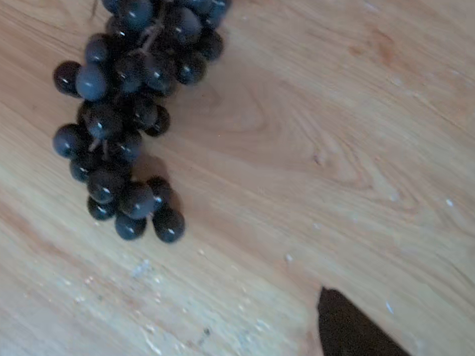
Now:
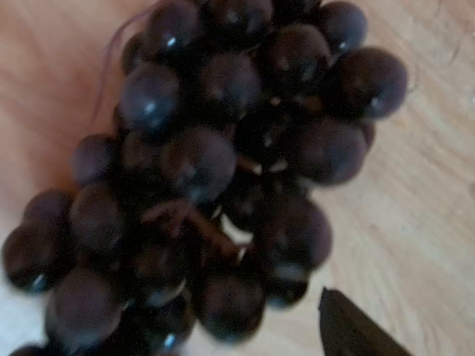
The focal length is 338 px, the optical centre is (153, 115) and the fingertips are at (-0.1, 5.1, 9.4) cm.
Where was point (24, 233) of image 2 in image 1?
[65, 67]
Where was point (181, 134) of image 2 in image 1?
out of view
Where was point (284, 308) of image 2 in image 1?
[191, 74]
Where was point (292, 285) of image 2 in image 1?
[194, 60]
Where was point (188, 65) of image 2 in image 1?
out of view
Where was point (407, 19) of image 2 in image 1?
out of view
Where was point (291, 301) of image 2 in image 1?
[192, 67]
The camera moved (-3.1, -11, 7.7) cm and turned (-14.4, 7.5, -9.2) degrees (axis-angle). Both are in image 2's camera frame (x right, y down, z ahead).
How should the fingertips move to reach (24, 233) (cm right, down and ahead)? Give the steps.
Match in image 1: (65, 67)
Lens distortion: small
With the camera's turn undone = (65, 67) rotated by (14.4, -7.5, 9.2) degrees = (24, -49)
Shift in y = -49 − 233 = -282 px
Pixels from centre = -49 − 115 = -164 px
Depth = (focal length × move down − pixels from centre × move ahead) / shift = (338 × (-11) − (-164) × 7.7) / (-282) = (-3718 − (-1262.8)) / (-282) = -2455.2 / (-282) = 8.7 cm
Right of the camera = (x − centre x) × depth / focal length = (24 − 153) × 8.7 / 338 = -3.3 cm
Down from the camera = (y − centre y) × depth / focal length = (233 − 115) × 8.7 / 338 = 3.0 cm
Offset = (right, down, depth) − fingertips = (-3.3, 3.0, 8.7) − (-0.1, 5.1, 9.4) = (-3.2, -2.1, -0.7) cm
If I closed now, would that point be between the fingertips? no
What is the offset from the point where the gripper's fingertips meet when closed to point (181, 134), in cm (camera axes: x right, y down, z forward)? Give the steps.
Match in image 1: out of view, so can't triangulate
Estimated depth ≈ 8.1 cm
Right of the camera = (x − centre x) × depth / focal length = (181 − 153) × 8.1 / 338 = 0.7 cm
Down from the camera = (y − centre y) × depth / focal length = (134 − 115) × 8.1 / 338 = 0.5 cm
Offset = (right, down, depth) − fingertips = (0.7, 0.5, 8.1) − (-0.1, 5.1, 9.4) = (0.8, -4.6, -1.3) cm
If I closed now, would that point be between the fingertips? no
